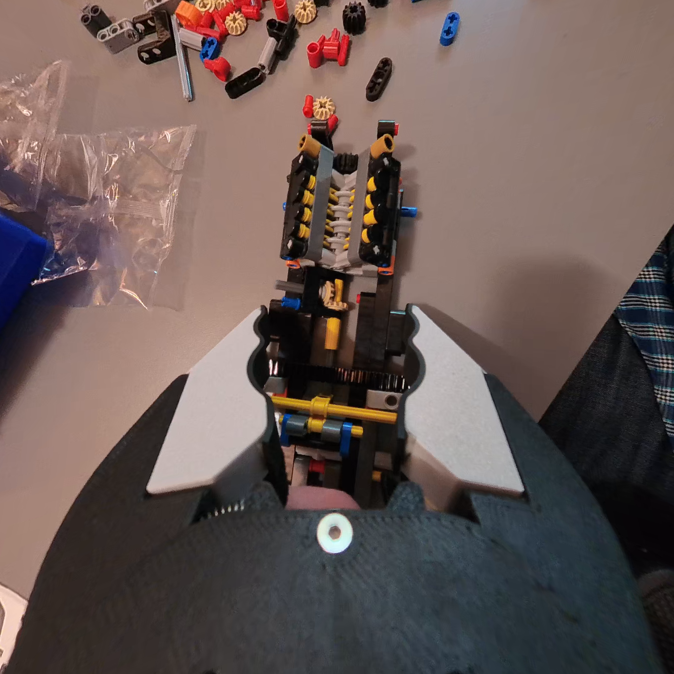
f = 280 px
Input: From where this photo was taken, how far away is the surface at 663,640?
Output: about 4.8 in
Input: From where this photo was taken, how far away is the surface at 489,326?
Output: about 5.8 in
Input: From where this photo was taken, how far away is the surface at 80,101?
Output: about 7.2 in
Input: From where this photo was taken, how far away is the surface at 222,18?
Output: about 6.7 in
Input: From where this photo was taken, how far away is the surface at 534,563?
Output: about 1.9 in
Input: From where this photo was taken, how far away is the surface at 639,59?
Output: about 5.8 in
